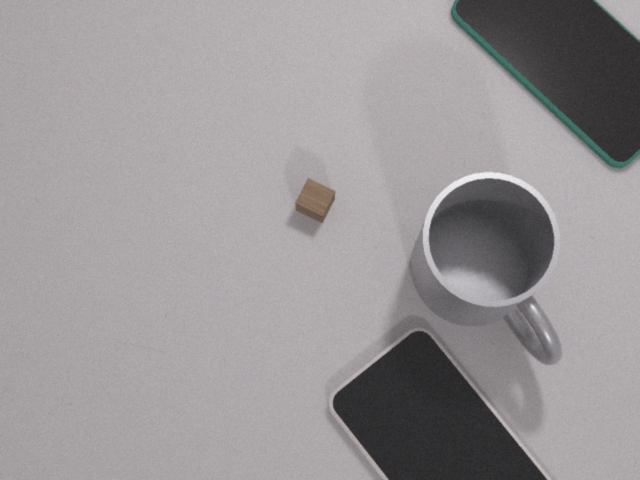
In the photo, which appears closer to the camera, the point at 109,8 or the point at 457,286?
the point at 457,286

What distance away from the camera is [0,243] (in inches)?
25.32

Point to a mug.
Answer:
(490,258)

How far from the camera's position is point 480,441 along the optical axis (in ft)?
2.00

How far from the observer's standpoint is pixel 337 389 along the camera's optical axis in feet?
2.03

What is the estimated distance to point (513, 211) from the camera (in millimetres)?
614

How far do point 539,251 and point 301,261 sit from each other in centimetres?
13.8

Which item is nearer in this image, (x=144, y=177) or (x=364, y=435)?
(x=364, y=435)

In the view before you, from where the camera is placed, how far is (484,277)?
0.63 m

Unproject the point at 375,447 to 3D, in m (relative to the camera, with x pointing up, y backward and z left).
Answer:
(-0.117, -0.610, -0.031)

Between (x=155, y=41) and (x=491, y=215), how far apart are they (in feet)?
0.76

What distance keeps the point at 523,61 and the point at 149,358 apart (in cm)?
28.6

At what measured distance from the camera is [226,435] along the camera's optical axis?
2.033ft

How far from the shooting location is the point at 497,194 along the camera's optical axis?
59.9 cm

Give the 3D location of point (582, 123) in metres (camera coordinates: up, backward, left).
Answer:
(0.070, -0.650, -0.157)

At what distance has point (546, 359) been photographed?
578mm

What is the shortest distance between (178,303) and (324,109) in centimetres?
14.7

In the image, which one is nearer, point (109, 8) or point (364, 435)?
point (364, 435)
